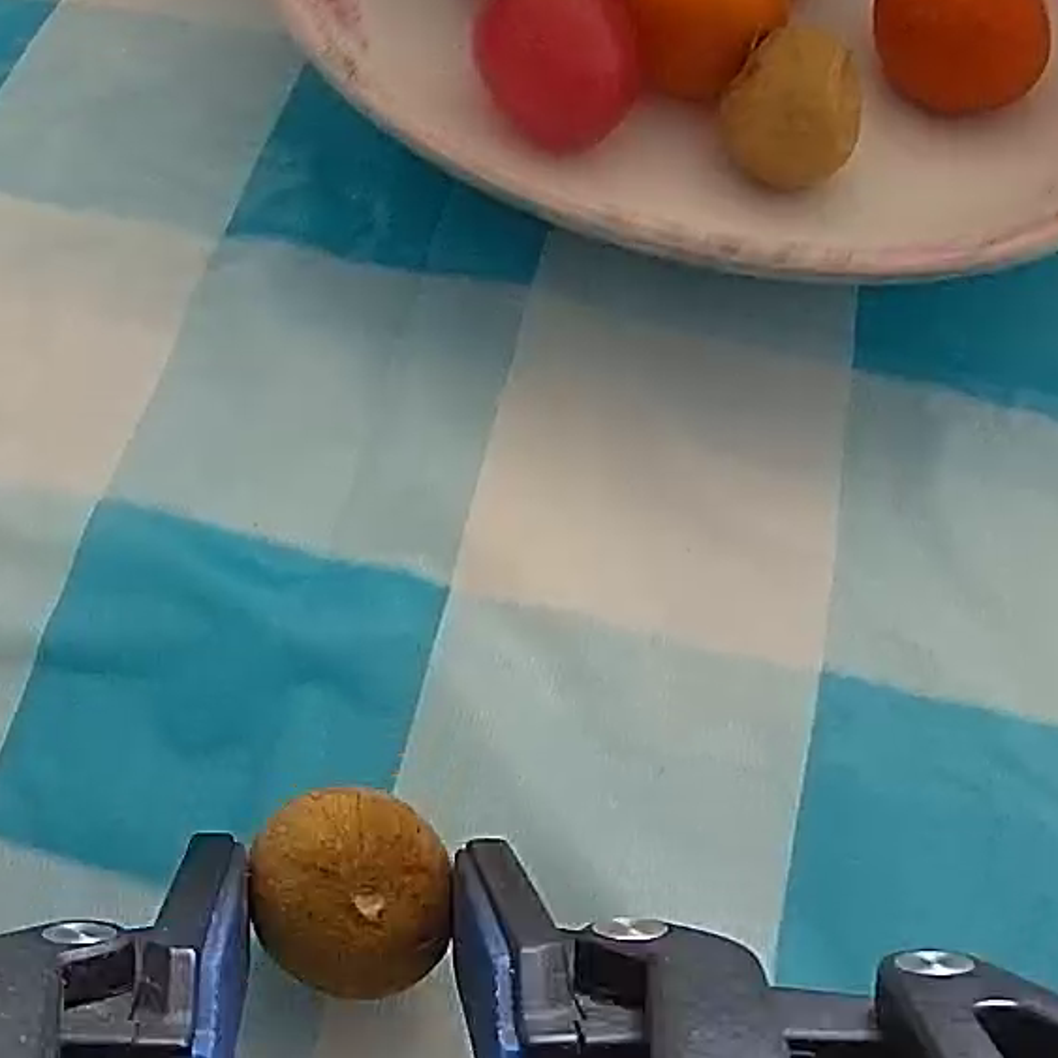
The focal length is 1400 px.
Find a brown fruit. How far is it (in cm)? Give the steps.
Location: (350, 893)
Opposite edges: (351, 788), (351, 1000)
Size in the image = 1000 − 788 = 212 px
Physical size ≈ 2.2 cm
Depth = focal length × physical size ÷ size in the image = 1400 × 2.2 ÷ 212 = 14.5 cm
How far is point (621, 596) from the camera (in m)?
0.20
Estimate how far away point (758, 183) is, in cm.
23.3
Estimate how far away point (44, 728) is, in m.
0.19
